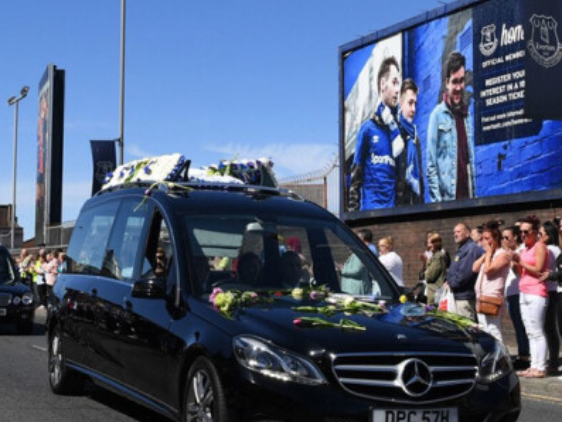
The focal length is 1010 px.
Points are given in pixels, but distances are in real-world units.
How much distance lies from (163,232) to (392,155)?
15868mm

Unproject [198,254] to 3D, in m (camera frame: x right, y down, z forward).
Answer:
(-0.57, 0.30, 7.03)

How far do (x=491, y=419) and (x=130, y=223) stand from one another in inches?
135

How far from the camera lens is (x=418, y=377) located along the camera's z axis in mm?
5706

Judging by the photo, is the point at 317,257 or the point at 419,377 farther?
the point at 317,257

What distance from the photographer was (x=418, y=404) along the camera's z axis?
5.68 meters

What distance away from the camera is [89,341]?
852 cm

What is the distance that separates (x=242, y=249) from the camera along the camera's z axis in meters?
7.15

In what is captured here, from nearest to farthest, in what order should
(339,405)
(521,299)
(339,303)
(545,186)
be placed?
(339,405), (339,303), (521,299), (545,186)

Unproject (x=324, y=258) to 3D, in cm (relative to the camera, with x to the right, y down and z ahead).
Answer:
(32, 35, 744)

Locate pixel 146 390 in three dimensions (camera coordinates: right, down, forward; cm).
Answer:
(-95, 127, 712)

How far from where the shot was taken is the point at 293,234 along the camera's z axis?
7497 millimetres

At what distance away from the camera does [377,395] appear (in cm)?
563

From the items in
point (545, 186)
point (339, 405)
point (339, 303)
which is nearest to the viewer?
point (339, 405)

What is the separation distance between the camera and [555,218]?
58.8ft

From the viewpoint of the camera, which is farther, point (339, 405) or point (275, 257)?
point (275, 257)

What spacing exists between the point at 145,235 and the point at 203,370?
180cm

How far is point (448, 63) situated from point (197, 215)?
48.0 ft

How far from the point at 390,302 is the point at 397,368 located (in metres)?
1.32

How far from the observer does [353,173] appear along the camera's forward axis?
80.7ft

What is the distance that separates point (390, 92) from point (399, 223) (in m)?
2.97

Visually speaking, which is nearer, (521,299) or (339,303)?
(339,303)

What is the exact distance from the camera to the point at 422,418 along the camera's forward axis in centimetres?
568
